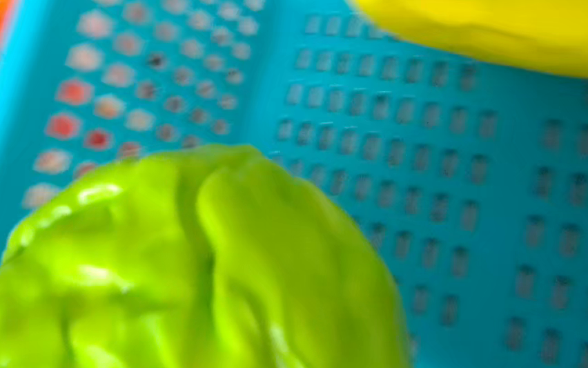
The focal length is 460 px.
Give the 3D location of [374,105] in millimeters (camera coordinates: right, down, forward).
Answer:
(29, -30, 190)

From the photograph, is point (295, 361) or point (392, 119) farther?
point (392, 119)

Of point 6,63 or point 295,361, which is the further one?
point 6,63

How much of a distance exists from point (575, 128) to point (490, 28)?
0.147ft

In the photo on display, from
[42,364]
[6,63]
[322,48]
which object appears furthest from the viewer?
[322,48]

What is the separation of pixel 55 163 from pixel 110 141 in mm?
21

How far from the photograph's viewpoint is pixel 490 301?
6.69 inches

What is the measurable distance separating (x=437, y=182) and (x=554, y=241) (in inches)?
1.43

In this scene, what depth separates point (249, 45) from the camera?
7.73 inches

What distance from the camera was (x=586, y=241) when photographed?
0.543 feet

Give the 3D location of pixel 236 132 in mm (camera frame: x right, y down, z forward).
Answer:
(-26, -21, 198)

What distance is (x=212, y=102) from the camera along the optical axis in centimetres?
18.5

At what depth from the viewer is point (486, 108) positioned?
0.587ft

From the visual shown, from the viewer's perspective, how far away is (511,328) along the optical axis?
0.168 metres

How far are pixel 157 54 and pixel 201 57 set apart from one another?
0.074ft

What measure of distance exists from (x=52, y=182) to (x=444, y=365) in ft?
0.450

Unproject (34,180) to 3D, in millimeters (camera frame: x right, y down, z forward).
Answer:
(-77, -1, 125)

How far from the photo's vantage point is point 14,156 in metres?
0.119

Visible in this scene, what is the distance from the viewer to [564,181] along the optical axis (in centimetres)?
16.9

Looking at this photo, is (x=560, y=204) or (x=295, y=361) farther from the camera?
(x=560, y=204)

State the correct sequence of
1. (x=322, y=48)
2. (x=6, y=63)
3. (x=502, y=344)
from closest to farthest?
(x=6, y=63), (x=502, y=344), (x=322, y=48)

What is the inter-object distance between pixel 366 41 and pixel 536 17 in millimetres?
62

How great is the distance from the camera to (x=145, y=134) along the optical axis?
0.523 ft
